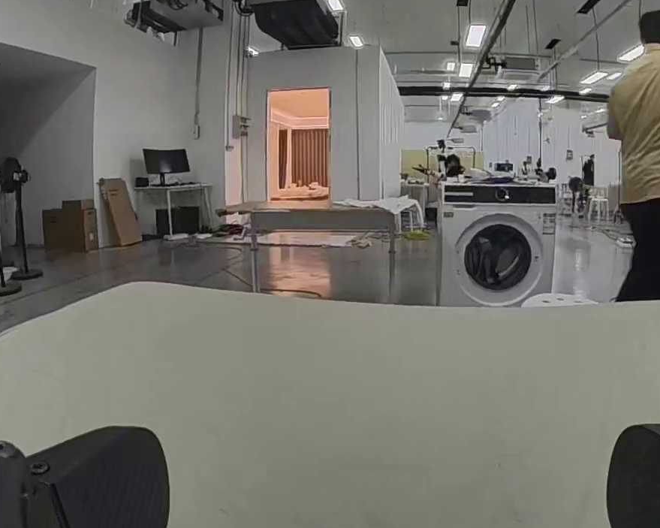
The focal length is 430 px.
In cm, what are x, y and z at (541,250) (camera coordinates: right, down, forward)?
(103.3, -5.4, 190.8)

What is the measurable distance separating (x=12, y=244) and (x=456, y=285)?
19.905ft

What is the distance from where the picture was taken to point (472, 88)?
7.351 metres

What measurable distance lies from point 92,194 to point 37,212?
43.76 inches

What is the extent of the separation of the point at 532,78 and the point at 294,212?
756.8 centimetres

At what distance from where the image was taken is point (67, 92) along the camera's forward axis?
182.94 inches

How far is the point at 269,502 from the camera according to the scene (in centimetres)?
38.0

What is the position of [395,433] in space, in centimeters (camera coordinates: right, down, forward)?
(7.5, 21.0, 49.4)

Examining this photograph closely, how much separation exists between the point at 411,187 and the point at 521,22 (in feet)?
15.964

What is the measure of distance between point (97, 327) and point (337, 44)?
6.959m

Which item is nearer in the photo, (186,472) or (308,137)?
(186,472)

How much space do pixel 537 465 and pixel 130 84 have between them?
6274mm

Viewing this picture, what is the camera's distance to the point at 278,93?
7.074 m

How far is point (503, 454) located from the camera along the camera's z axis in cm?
43.0

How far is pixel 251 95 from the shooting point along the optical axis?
6.794m

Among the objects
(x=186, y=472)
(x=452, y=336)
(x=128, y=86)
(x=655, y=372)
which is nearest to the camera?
(x=186, y=472)

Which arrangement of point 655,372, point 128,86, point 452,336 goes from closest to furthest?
point 655,372, point 452,336, point 128,86

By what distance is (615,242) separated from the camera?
192.55 inches

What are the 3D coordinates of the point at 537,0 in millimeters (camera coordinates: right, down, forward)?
(4378, -5694, 7209)

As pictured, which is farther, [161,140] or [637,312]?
[161,140]

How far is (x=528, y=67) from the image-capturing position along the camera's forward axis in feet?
23.077

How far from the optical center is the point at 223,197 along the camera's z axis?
6.564 m

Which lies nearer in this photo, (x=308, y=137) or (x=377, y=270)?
(x=377, y=270)
